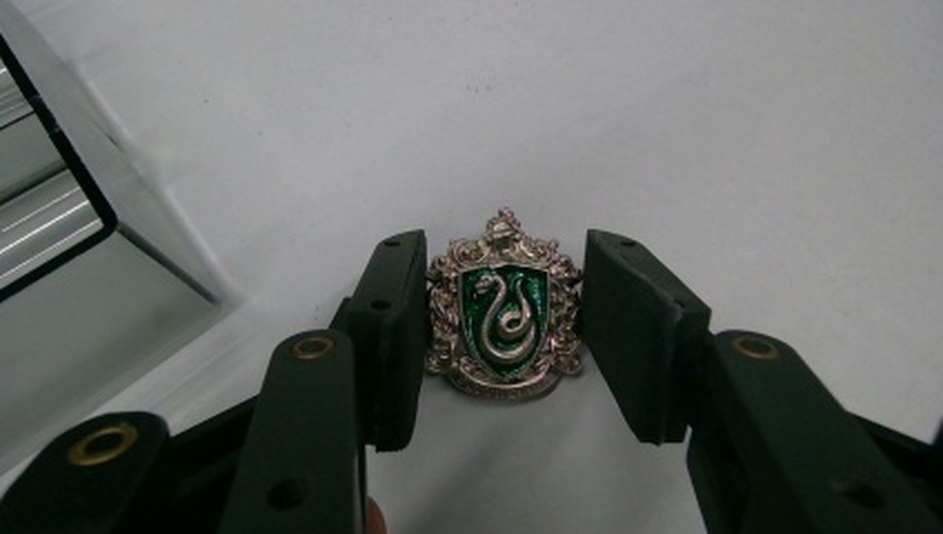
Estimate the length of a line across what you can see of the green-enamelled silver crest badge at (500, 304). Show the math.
Actual span ≈ 2.9 cm
Opposite edges: (430, 304), (577, 304)
Span in pixels = 577 - 430 = 147 px
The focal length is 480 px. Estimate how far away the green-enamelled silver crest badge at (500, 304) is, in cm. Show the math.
Depth = focal length · actual span / span in pixels = 480 · 2.9 / 147 = 9.5 cm
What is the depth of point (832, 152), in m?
0.129
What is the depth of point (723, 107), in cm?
13.6
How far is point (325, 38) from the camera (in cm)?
15.1
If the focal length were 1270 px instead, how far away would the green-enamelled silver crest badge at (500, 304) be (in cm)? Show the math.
Depth = focal length · actual span / span in pixels = 1270 · 2.9 / 147 = 25.1 cm
